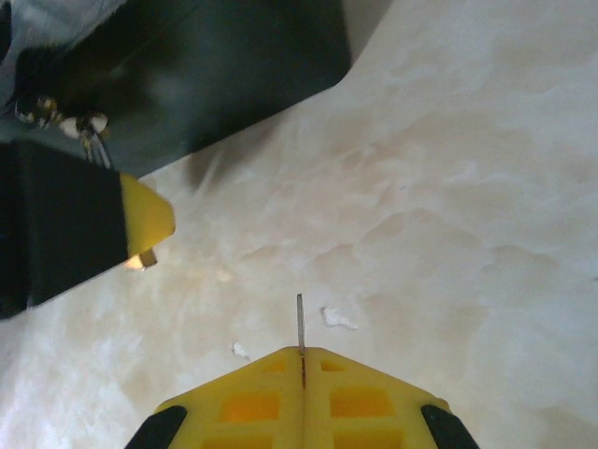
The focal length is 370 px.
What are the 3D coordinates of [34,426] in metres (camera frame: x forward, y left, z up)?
(0.256, 0.187, -0.139)

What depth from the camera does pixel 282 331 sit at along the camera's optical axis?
6.37 inches

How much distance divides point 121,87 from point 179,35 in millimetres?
41

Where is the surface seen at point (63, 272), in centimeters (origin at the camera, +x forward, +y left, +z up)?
(13.2, 8.6, -1.6)

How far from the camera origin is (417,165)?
0.144m

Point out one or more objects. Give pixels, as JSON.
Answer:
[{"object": "brass padlock", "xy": [143, 259]}, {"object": "key", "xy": [300, 323]}]

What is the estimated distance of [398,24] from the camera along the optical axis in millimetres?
161

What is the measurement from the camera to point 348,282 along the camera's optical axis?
0.490ft

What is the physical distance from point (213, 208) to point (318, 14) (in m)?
0.107

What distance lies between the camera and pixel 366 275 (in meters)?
0.146

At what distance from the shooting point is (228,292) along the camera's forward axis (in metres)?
0.183

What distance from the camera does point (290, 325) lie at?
0.160 m

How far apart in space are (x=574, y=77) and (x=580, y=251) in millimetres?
58

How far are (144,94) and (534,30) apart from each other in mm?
158

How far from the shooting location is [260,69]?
0.517ft

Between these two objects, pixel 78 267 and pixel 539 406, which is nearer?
pixel 539 406

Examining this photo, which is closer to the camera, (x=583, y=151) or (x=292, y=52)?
(x=583, y=151)
